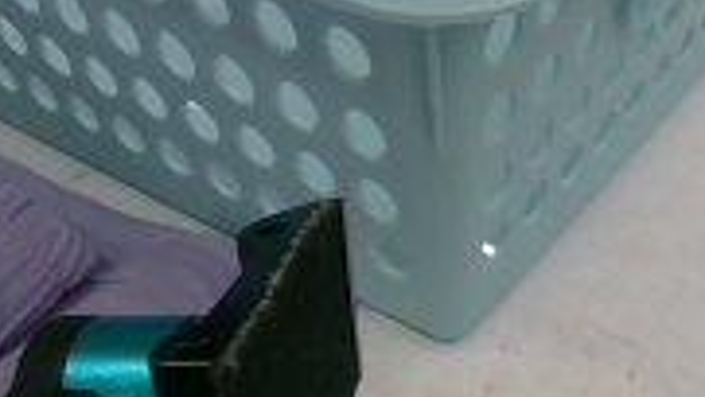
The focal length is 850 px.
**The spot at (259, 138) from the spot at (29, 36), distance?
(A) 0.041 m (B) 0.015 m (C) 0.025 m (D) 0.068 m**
(D)

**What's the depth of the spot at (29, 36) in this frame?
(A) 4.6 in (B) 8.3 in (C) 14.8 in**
(B)

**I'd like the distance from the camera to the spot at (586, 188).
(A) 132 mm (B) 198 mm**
(B)

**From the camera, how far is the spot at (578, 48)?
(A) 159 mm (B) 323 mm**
(A)

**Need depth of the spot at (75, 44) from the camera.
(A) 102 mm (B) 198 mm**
(B)

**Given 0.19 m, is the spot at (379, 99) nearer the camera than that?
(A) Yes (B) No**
(A)

